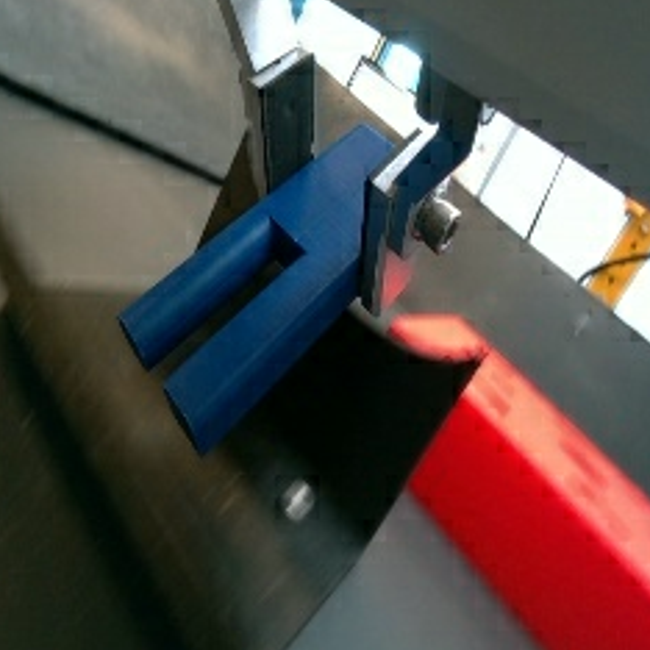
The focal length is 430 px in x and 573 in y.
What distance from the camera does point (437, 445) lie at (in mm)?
224

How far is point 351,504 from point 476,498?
0.086 metres

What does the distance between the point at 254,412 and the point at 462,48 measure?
0.129 meters

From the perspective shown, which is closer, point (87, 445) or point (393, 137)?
point (87, 445)

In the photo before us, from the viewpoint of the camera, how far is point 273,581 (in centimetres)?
12.1

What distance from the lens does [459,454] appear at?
0.219 metres

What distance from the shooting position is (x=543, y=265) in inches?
21.18

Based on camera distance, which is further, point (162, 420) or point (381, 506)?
point (381, 506)

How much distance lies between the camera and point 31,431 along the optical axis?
11.4 centimetres

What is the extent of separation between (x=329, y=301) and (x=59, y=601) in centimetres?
8.3

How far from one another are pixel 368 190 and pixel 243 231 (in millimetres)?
43

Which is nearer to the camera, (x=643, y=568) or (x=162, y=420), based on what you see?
(x=162, y=420)

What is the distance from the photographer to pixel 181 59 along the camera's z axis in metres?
0.394

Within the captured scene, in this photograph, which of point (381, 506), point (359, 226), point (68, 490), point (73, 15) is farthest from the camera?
point (73, 15)

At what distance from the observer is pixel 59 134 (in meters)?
0.264

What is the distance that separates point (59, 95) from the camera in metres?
0.281

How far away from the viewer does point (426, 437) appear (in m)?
0.151

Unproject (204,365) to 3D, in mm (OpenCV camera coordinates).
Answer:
(-31, 8, 109)

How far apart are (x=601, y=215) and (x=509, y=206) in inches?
14.78

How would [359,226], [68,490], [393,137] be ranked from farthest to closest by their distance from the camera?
[393,137], [359,226], [68,490]

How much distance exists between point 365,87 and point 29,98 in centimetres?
225.9

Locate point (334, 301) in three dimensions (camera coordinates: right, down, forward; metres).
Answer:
(0.003, -0.005, 0.126)

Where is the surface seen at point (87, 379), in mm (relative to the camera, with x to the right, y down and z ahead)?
(-73, 13, 131)
